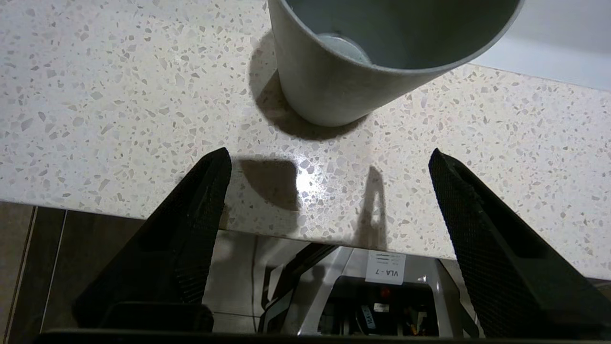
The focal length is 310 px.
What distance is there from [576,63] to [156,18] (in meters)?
0.44

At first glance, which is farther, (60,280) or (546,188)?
(60,280)

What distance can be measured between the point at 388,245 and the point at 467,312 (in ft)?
2.76

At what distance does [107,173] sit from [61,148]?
0.095ft

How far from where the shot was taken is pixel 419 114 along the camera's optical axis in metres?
0.20

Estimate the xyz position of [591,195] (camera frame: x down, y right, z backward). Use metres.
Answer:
(0.014, 0.191, -0.208)

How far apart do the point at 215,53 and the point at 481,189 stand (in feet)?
0.53

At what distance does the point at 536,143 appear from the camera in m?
0.21

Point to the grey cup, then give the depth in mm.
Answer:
(333, 81), 100 mm

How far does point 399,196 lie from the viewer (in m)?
0.19

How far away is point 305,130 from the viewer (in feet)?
0.62

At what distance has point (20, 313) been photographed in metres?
0.41

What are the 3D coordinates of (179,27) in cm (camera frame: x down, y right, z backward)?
(-8.8, -7.7, -18.5)

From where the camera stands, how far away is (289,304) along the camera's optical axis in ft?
2.76

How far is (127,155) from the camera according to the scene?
0.18m

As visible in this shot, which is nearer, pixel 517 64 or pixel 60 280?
pixel 517 64

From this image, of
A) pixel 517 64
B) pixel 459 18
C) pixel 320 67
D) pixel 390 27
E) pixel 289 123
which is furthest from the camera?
pixel 517 64

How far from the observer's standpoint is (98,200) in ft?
0.57
